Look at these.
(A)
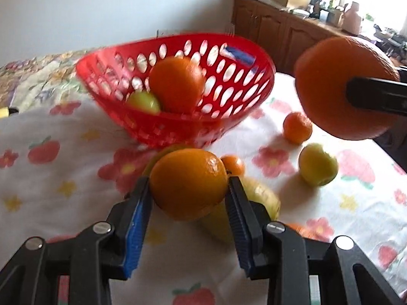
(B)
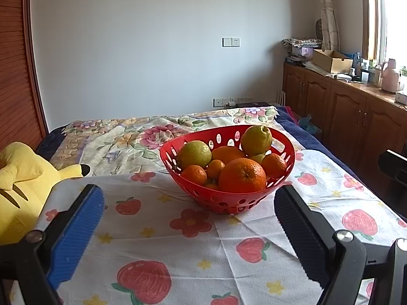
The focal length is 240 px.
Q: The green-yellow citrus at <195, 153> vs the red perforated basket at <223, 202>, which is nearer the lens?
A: That's the red perforated basket.
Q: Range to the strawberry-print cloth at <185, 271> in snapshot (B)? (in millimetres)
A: 282 millimeters.
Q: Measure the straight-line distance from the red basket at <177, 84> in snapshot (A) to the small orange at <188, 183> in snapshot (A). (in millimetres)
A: 220 millimeters or so.
